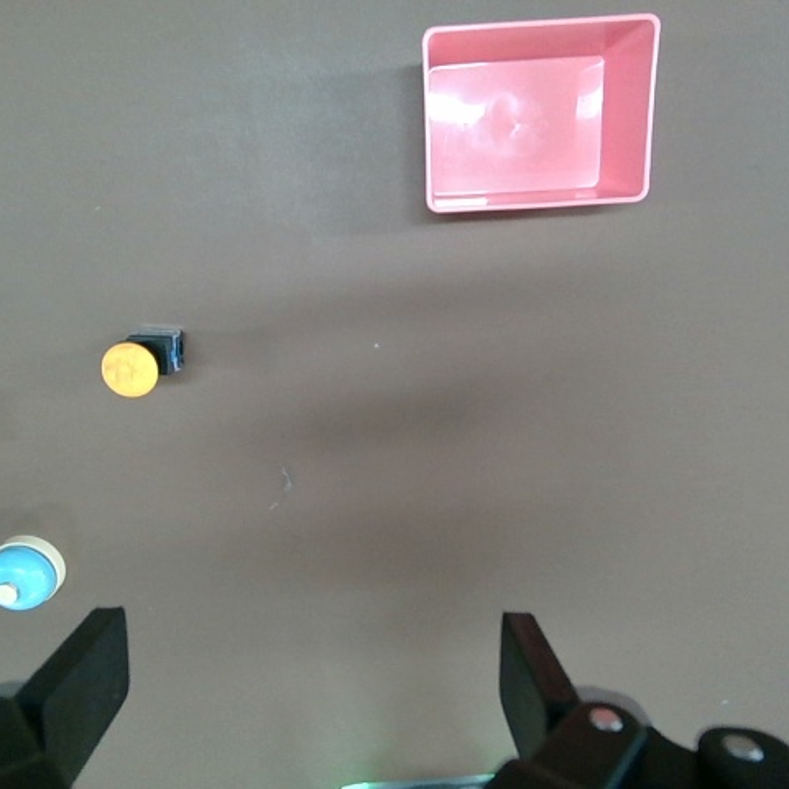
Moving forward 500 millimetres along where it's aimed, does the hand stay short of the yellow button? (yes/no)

no

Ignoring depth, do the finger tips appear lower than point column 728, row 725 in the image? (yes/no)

no

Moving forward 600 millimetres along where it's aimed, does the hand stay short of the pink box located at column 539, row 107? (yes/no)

no

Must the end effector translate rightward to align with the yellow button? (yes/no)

no

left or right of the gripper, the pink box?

right

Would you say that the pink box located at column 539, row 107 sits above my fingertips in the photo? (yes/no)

yes

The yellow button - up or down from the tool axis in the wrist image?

up

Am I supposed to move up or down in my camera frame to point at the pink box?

up

